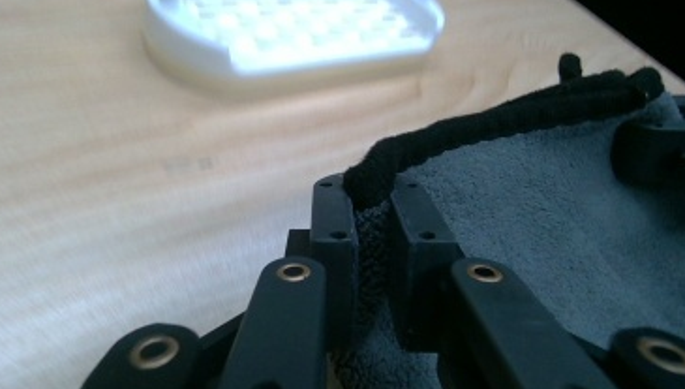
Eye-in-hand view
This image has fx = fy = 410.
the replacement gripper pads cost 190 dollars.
(1) Which one is more distant from the lens: point (558,10) or point (47,179)?
Solution: Point (558,10) is further.
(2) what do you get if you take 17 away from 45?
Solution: 28
(3) distance from camera to point (535,282)?
Solution: It's roughly 134 mm from the lens.
(4) Estimate depth: the spot at (293,25).
Solution: The spot at (293,25) sits about 203 mm away.
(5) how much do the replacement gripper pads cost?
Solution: 190 dollars
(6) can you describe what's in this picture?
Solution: a black gripper is pinching the dark edge of a grey cloth over a light wooden table, with a bright white tray-like object behind it.
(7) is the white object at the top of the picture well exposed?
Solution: no, it's overexposed and a bit blurry, with much of its surface washed out.
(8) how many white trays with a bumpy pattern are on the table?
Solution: there's one white tray like that.
